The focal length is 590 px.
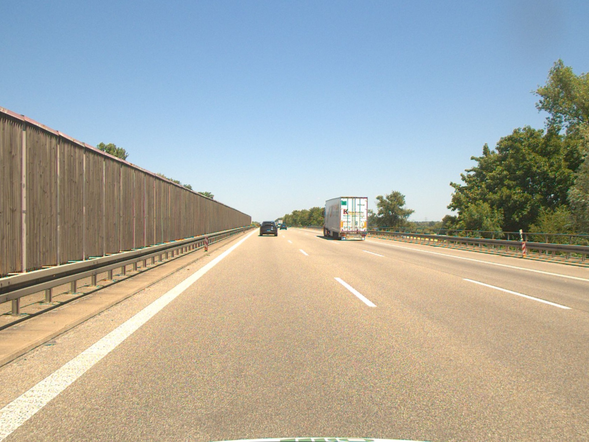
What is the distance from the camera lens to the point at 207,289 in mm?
13483

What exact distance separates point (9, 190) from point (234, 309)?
4833mm

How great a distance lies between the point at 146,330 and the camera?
843cm

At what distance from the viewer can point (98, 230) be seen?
56.1 ft

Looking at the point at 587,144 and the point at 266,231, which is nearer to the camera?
the point at 587,144

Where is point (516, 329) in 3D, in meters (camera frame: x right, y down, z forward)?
(3.31, 1.54, 8.88)

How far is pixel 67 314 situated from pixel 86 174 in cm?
766

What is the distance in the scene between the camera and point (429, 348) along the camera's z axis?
24.1 feet

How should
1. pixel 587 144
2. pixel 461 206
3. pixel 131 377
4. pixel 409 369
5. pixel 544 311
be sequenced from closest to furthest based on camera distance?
pixel 131 377 → pixel 409 369 → pixel 544 311 → pixel 587 144 → pixel 461 206

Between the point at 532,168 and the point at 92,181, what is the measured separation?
35758 millimetres

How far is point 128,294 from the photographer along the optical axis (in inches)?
460

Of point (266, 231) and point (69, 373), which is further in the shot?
point (266, 231)

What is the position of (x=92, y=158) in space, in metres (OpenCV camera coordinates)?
(-5.65, -1.67, 16.60)

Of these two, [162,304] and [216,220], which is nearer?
[162,304]

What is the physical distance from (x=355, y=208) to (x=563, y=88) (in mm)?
33689

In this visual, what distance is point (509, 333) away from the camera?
333 inches

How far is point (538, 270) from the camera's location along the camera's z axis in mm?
20690

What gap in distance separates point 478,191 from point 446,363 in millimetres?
46193

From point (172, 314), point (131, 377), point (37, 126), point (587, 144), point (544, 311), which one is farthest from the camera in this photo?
point (587, 144)

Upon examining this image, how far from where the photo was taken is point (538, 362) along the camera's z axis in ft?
22.0

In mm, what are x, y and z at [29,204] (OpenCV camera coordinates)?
(-5411, -308, 12156)

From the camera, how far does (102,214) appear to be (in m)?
17.7

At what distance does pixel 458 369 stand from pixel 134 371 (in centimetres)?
340
